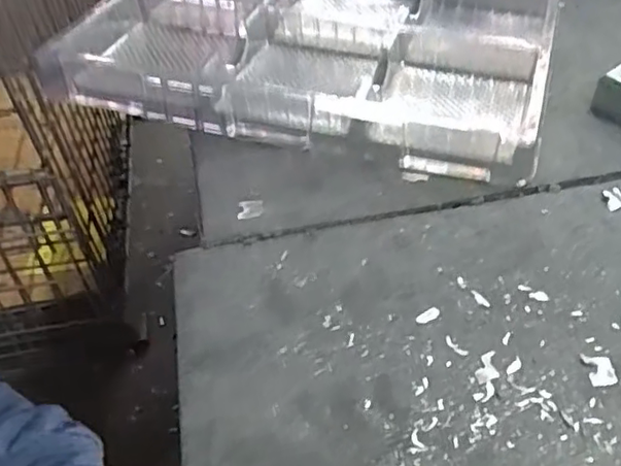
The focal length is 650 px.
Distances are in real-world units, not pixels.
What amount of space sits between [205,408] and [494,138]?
12.57 inches

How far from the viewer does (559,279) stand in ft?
1.523

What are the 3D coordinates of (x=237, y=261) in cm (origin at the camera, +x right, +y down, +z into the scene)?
(-5.2, 2.1, 49.2)

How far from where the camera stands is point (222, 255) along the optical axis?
496 millimetres

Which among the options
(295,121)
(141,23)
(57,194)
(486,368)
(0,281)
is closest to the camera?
(486,368)

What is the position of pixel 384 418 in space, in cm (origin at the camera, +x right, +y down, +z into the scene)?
(4.6, 11.3, 39.5)

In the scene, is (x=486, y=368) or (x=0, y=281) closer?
(x=486, y=368)

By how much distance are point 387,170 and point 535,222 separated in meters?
0.130

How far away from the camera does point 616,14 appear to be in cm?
74.2

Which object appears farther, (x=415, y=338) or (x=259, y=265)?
(x=259, y=265)

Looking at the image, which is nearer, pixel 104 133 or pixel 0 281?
pixel 0 281

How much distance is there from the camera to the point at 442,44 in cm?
64.7

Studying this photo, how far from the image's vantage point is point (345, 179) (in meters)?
0.546

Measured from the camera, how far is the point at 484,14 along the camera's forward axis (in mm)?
731

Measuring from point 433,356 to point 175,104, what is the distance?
1.118 feet

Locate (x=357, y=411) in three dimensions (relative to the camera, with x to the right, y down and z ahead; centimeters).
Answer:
(3.0, 10.9, 39.7)

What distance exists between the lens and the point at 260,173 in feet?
1.829

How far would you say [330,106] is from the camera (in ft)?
1.817

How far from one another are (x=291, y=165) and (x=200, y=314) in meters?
0.171

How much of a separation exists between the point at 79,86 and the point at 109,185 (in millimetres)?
866

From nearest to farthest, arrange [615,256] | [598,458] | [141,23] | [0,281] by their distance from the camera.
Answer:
[598,458] → [615,256] → [141,23] → [0,281]

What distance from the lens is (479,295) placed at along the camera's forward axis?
0.458 metres

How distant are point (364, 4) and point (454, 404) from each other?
53.3 cm
